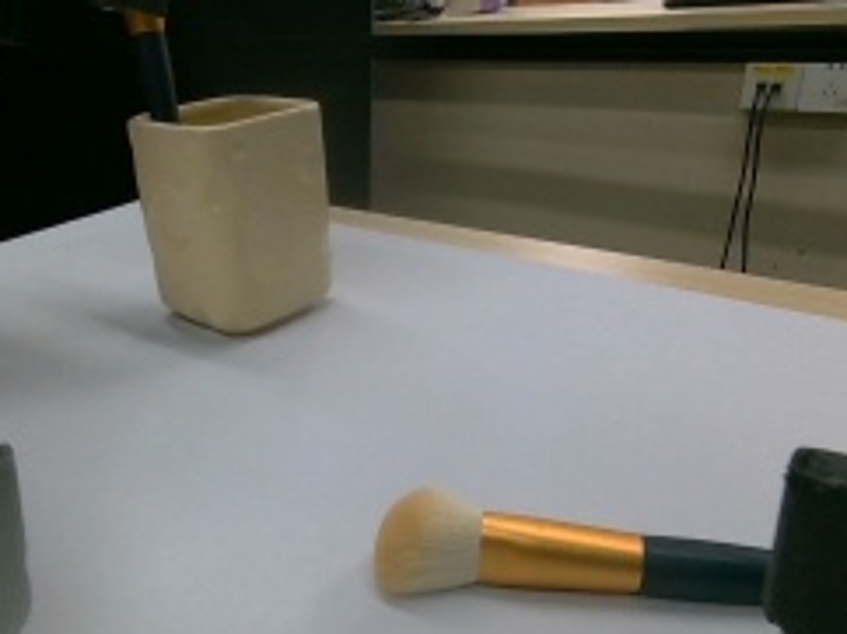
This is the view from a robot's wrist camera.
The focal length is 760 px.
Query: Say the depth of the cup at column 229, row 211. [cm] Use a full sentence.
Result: The cup at column 229, row 211 appears at a camera distance of 36.8 centimeters.
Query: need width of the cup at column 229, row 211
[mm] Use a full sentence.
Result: Measured across, the cup at column 229, row 211 comes to 96 millimeters.
